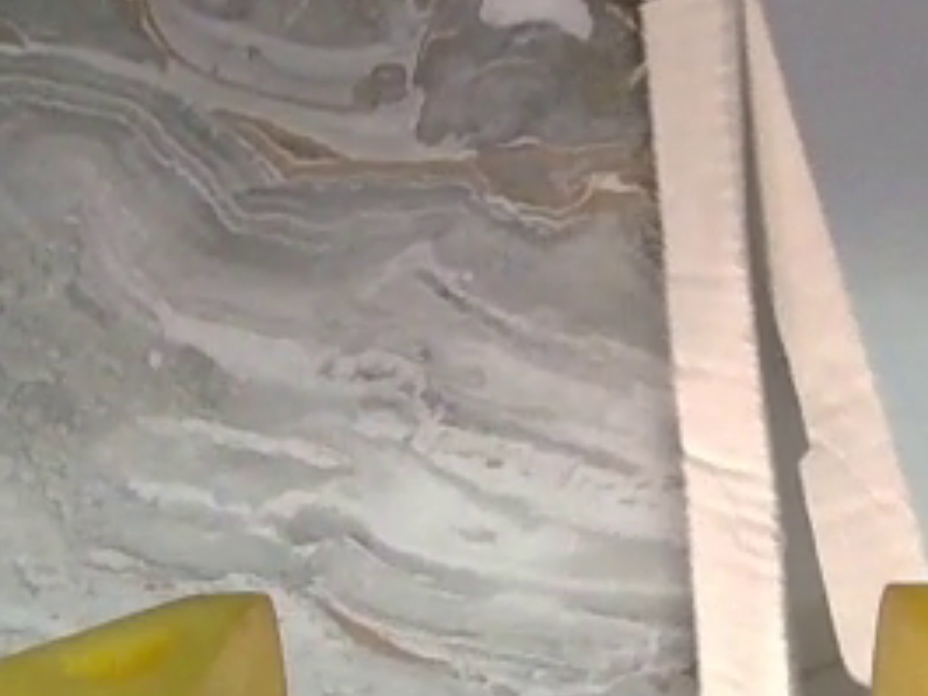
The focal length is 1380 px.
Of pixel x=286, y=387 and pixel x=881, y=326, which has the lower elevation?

It's pixel x=286, y=387.

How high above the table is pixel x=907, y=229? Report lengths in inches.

Its height is 2.1 inches.

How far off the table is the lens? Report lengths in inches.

It's 8.5 inches up.

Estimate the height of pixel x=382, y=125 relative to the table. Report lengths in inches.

Its height is 0.0 inches.

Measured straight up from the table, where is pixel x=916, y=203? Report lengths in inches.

It's 2.0 inches up.

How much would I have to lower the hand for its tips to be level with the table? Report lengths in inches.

The drop is 5.2 inches.

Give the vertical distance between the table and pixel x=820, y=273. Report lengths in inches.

It's 1.9 inches up.

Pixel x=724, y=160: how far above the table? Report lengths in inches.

Its height is 1.1 inches.

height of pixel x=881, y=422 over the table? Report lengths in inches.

It's 2.5 inches up.

